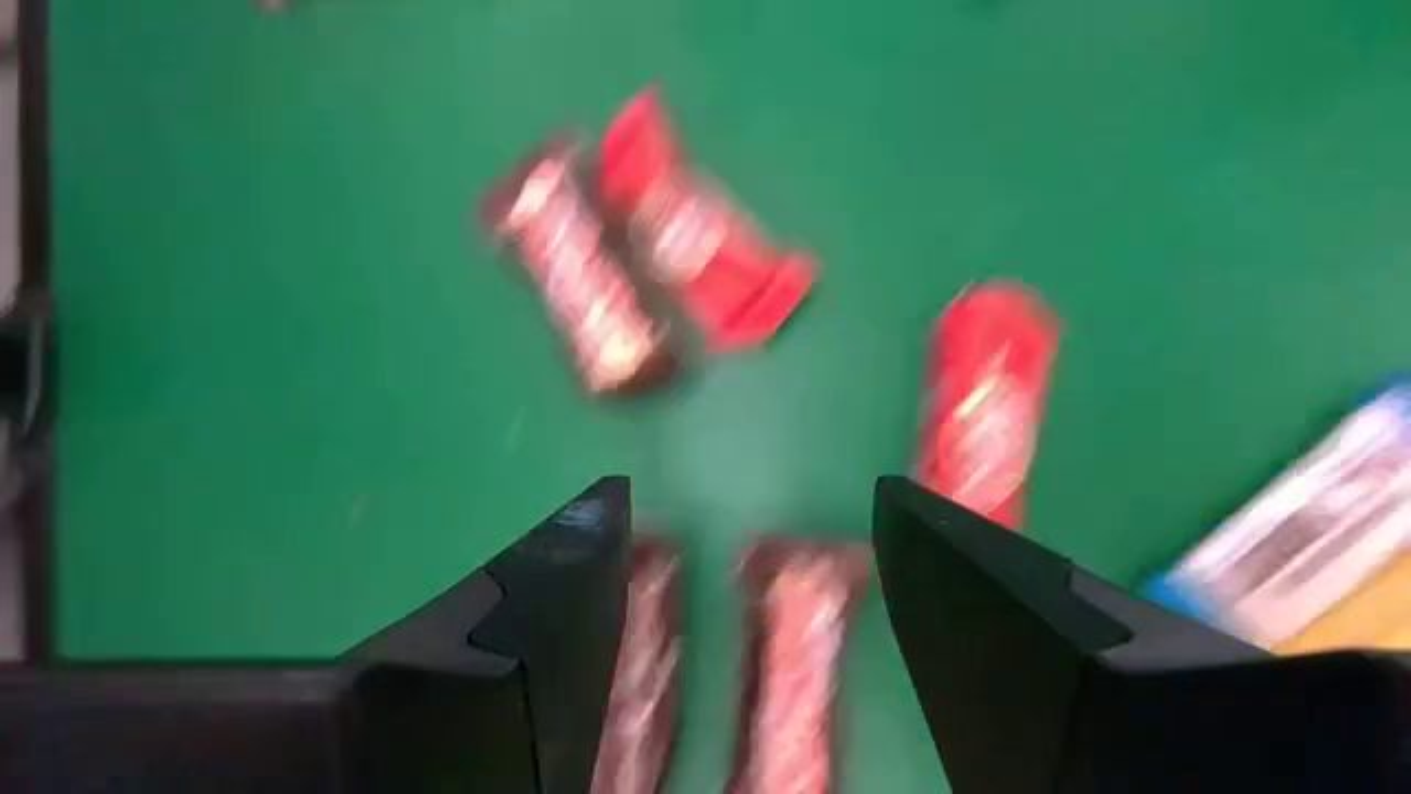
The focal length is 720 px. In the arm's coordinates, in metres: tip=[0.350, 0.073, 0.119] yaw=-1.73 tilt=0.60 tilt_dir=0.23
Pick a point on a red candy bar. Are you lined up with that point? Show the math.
Red candy bar: at (737, 279)
Spot straight below the gripper: (833, 525)
Offset right in the image ≈ -0.026 m
Offset up in the image ≈ 0.076 m
Image right, in the arm's axes = (cos(yaw), sin(yaw)) = (cos(-1.73), sin(-1.73)) = (-0.159, -0.987)
Image up, in the arm's axes = (-sin(yaw), cos(yaw)) = (0.987, -0.159)
Move = offset right · image right + offset up · image up = -0.026 · (-0.159, -0.987) + 0.076 · (0.987, -0.159) = (0.079, 0.014) m
Target = tip + move = (0.350, 0.073) + (0.079, 0.014) = (0.429, 0.087) m
Distance to move = √(0.079² + 0.014²) = 0.080 m
Lined up (within 0.02 m)? 0.080 ≥ 0.02, so no
